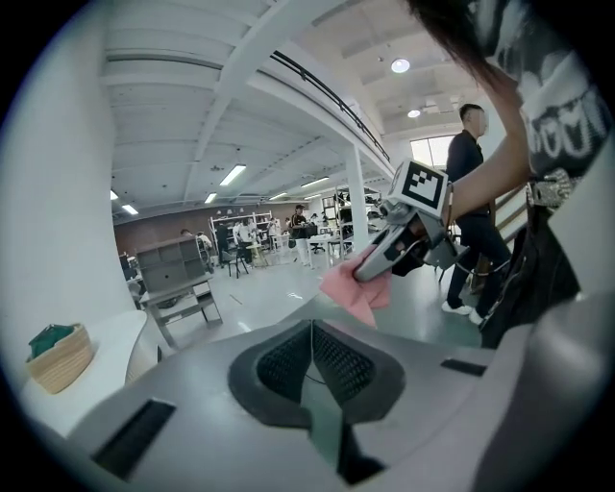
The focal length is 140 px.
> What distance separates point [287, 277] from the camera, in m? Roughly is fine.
3.39 m.
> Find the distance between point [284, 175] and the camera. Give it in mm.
4420 mm.
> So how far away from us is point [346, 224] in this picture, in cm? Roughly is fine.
337 cm.
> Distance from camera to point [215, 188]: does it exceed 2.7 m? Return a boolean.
True
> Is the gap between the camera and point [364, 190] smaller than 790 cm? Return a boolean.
True
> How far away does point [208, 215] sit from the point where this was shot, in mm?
4628 mm.
